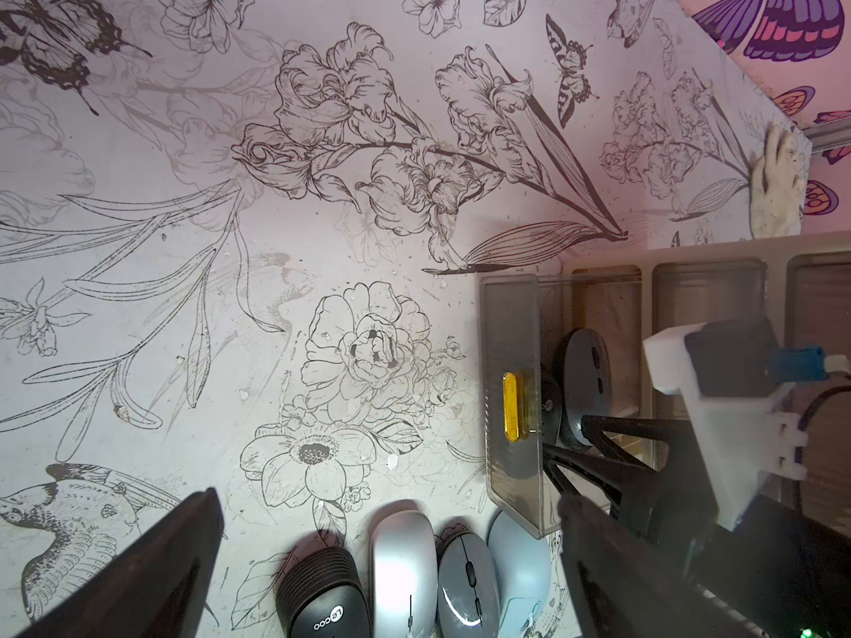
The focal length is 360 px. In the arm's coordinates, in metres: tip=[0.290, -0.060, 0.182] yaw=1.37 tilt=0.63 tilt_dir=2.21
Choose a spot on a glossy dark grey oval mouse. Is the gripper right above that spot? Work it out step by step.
Glossy dark grey oval mouse: pixel (469, 590)
Where the gripper would land: (282, 387)
Error right in the image ≈ 0.146 m
Error up in the image ≈ -0.168 m
Image right, in the arm's axes = (cos(yaw), sin(yaw)) = (cos(1.37), sin(1.37)) = (0.199, 0.980)
Image up, in the arm's axes = (-sin(yaw), cos(yaw)) = (-0.980, 0.199)
Move = error right × image right + error up × image up = 0.146 × (0.199, 0.980) + (-0.168) × (-0.980, 0.199) = (0.194, 0.110) m
Goal = tip + move = (0.290, -0.060) + (0.194, 0.110) = (0.484, 0.050) m
Distance to move = √(0.194² + 0.110²) = 0.223 m
Lined up (within 0.02 m)? 0.223 ≥ 0.02, so no
